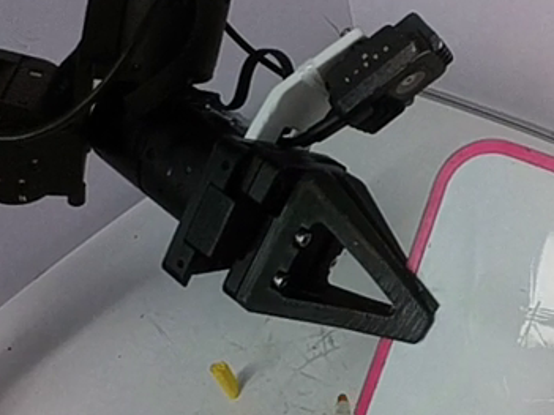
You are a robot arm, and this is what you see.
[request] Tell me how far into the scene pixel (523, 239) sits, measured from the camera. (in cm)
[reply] ~19 cm.
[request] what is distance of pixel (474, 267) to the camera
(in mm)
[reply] ~206 mm.
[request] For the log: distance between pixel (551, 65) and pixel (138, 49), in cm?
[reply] ~53 cm.
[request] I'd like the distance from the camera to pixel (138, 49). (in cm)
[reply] ~24 cm.
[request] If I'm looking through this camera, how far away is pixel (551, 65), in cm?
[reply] ~59 cm.
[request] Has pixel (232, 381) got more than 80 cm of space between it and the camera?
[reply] No.
